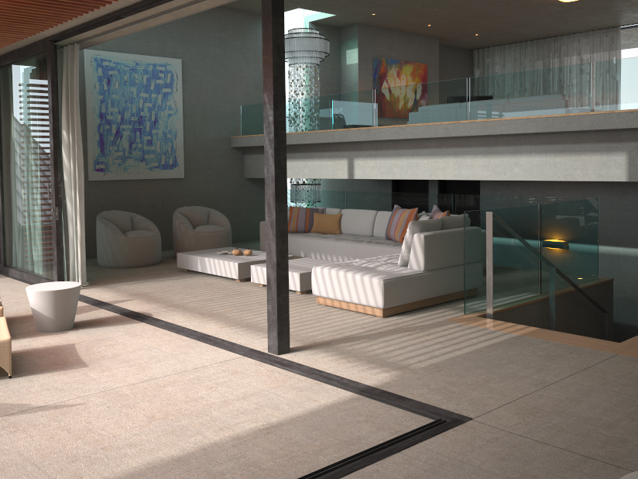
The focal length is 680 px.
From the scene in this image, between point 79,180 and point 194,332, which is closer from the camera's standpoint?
point 194,332

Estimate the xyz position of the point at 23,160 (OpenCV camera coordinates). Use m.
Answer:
(-3.75, -1.01, 8.65)

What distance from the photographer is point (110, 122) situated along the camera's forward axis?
10.9 meters

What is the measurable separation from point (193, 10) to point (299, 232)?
179 inches

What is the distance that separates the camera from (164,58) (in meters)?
11.4

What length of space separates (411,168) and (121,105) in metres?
4.83

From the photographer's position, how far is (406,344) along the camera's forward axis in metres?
5.51

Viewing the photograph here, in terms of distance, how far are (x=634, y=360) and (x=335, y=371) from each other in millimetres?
2158

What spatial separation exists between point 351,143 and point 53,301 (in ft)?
18.8

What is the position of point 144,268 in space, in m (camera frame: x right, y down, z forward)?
(-2.47, 0.41, 9.75)

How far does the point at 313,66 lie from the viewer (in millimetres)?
12819

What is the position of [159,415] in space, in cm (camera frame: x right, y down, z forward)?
(-94, 103, 412)

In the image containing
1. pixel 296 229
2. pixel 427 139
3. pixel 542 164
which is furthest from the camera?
pixel 296 229

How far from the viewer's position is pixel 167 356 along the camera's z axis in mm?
5344

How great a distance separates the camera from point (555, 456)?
343 cm

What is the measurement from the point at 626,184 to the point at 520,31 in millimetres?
6869

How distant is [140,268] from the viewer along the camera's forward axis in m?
9.76

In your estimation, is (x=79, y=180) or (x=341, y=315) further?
(x=79, y=180)

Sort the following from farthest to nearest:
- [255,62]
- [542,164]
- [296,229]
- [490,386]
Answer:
[255,62] > [296,229] > [542,164] > [490,386]

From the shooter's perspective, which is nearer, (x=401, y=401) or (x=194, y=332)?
(x=401, y=401)

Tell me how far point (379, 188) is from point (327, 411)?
8.67 metres

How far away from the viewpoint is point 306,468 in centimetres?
338

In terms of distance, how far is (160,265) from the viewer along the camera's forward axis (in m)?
10.0
